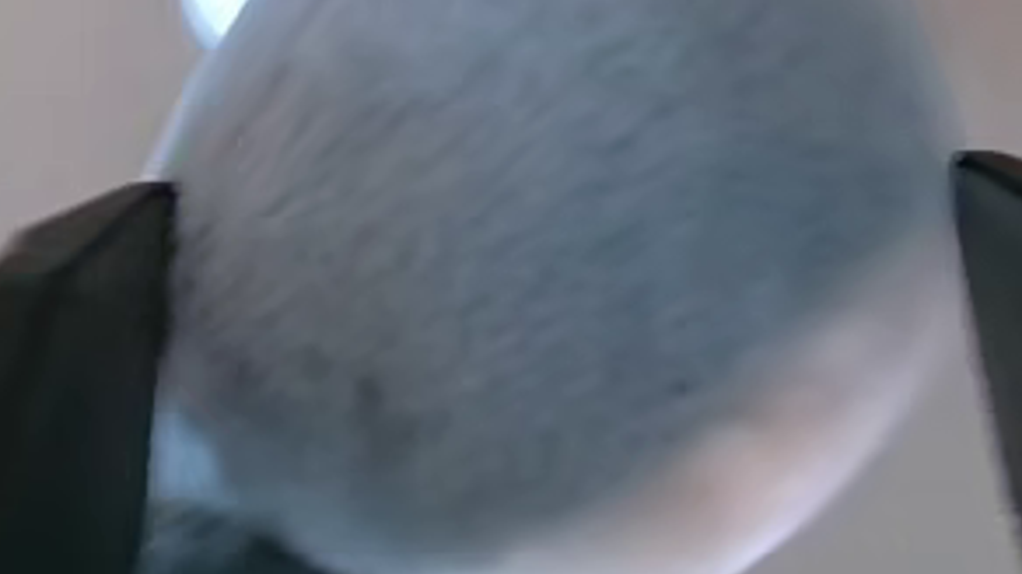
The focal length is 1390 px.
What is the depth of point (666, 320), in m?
0.12
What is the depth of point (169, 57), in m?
0.19
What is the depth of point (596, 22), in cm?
12.8
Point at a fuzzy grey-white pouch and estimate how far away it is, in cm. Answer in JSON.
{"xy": [558, 152], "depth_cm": 12.4}
